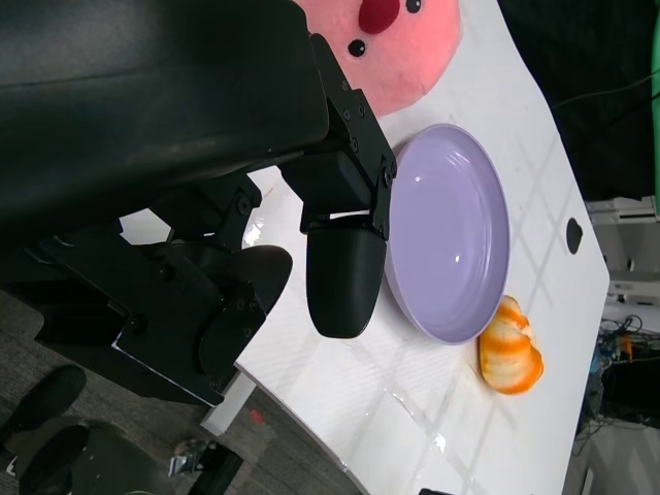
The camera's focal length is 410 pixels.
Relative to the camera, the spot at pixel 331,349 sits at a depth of 29.9 centimeters.
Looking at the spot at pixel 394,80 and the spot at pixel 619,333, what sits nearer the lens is the spot at pixel 394,80.
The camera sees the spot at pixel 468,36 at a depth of 44.3 centimeters.
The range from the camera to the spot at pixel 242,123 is 7.1 centimeters.
